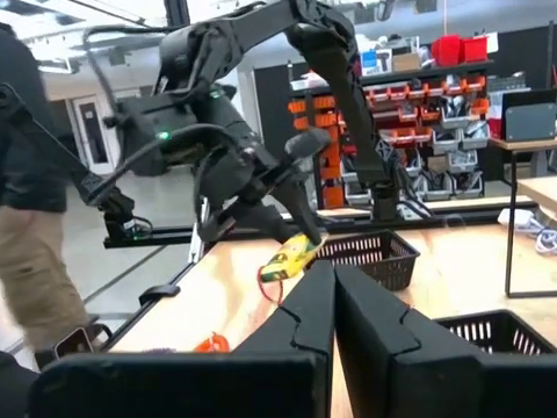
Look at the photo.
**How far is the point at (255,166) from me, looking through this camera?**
38.4 cm.

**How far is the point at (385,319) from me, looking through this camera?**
6.8 cm.

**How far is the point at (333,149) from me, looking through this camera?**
255.0 cm.

